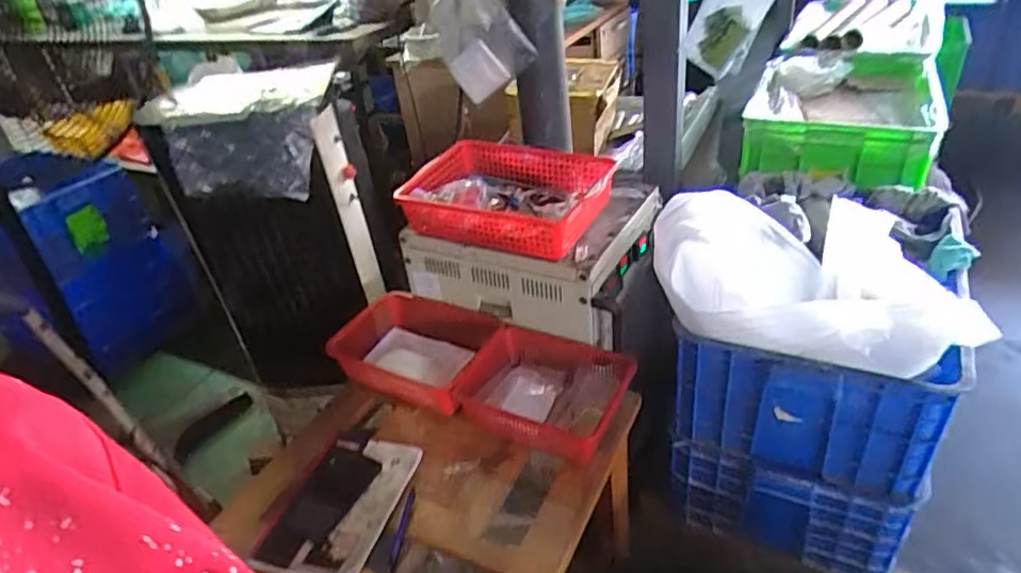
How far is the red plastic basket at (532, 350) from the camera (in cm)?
109.0
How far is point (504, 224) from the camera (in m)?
1.161
